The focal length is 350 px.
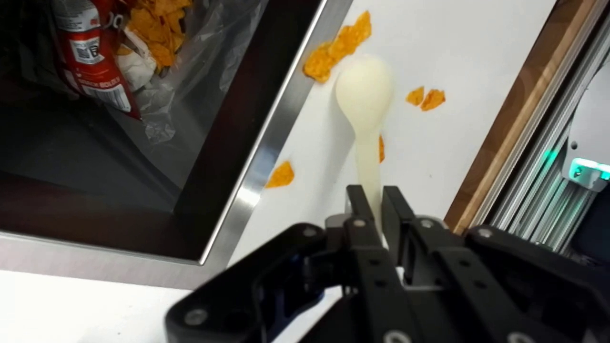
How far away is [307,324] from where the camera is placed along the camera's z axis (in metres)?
0.119

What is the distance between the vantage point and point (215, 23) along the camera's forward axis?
0.401m

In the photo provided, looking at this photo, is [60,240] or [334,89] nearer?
[60,240]

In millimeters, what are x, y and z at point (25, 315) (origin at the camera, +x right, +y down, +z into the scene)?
(-137, 69, 169)

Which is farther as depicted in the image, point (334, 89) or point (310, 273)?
point (334, 89)

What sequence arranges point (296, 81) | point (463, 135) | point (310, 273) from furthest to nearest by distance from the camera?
point (463, 135), point (296, 81), point (310, 273)

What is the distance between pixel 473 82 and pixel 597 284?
0.782ft

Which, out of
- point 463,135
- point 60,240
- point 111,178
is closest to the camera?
point 60,240

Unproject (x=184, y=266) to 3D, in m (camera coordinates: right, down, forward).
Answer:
(-0.072, 0.055, 0.205)

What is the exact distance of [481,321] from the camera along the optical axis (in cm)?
7.5

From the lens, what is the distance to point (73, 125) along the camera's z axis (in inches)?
17.33

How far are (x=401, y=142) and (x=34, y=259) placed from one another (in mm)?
239

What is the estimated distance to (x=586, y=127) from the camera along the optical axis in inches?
17.09

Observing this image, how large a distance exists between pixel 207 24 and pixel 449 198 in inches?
12.79

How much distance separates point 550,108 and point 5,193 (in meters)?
0.541

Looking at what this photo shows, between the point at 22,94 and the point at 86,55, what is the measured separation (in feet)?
0.476

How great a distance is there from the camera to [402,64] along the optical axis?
0.819 ft

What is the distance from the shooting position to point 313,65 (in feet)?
0.689

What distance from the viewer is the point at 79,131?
43.9 cm

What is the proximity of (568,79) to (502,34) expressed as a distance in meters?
0.212

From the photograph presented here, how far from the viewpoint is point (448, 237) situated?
12.1 cm

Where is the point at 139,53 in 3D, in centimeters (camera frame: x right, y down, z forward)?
(-21.8, -15.5, 45.3)

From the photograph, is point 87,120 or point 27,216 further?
point 87,120
